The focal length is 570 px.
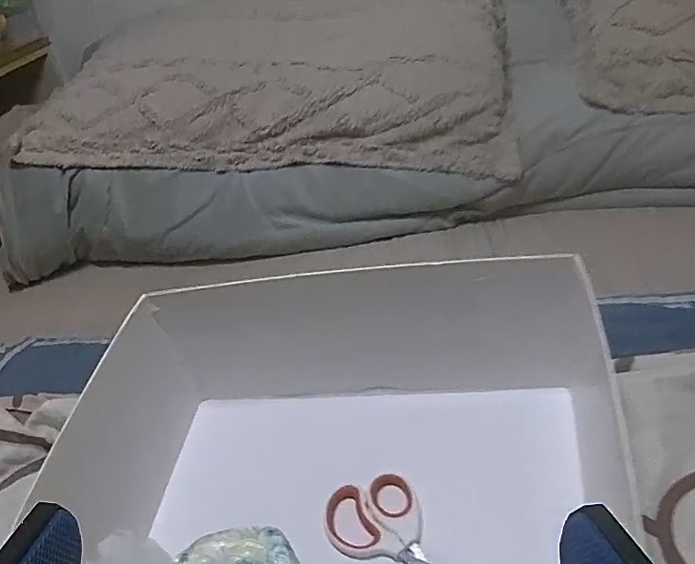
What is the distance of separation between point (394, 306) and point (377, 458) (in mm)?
106

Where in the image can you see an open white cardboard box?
(374, 330)

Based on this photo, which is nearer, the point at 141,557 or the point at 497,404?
the point at 141,557

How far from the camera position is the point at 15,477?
0.429m

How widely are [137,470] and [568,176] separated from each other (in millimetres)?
562

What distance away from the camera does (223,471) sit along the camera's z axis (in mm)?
399

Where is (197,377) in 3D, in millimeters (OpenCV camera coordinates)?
(-122, 77, 448)

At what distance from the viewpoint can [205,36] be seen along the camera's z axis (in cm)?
78.8

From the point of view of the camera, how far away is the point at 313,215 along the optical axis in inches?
26.91

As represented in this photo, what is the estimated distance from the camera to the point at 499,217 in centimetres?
67.3

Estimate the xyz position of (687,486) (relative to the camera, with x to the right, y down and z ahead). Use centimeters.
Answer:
(22.5, 12.6, 30.8)

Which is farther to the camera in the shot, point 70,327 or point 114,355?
point 70,327

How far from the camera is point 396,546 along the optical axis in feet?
1.033

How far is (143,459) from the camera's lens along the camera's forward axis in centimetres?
37.6

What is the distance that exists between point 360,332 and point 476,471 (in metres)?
0.123

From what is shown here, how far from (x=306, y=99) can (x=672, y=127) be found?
1.510 ft

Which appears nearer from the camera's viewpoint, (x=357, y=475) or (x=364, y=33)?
(x=357, y=475)

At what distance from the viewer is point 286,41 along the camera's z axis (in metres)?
0.766
